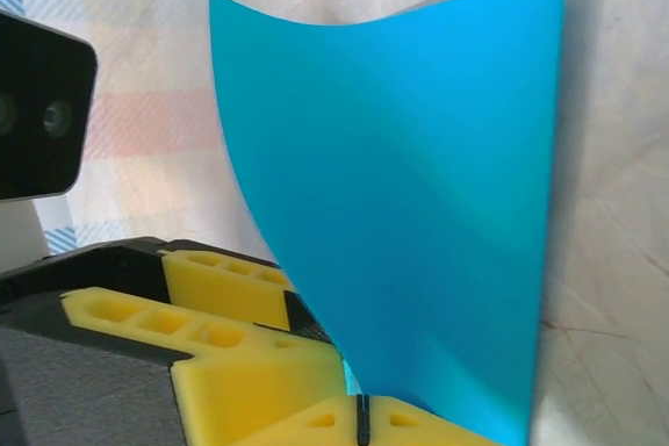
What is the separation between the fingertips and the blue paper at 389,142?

5.7cm

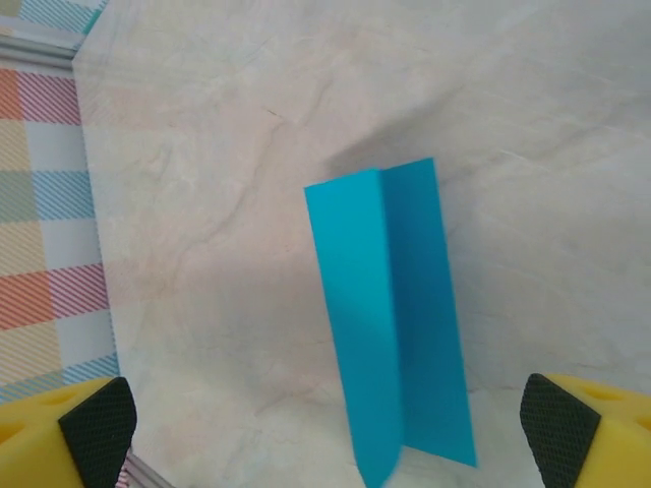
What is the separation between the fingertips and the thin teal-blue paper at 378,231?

14.5cm

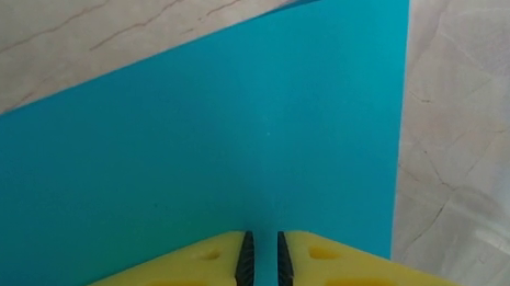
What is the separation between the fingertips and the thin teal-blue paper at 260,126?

3.1cm

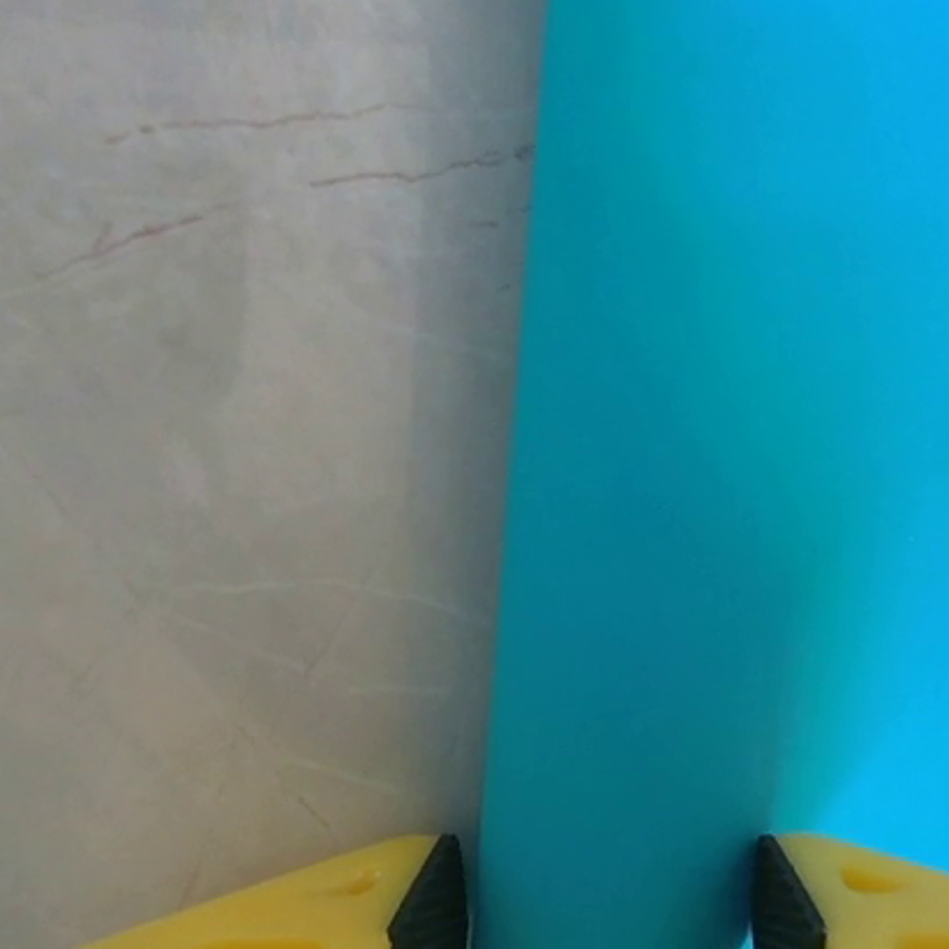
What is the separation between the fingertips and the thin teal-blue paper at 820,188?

7.3cm

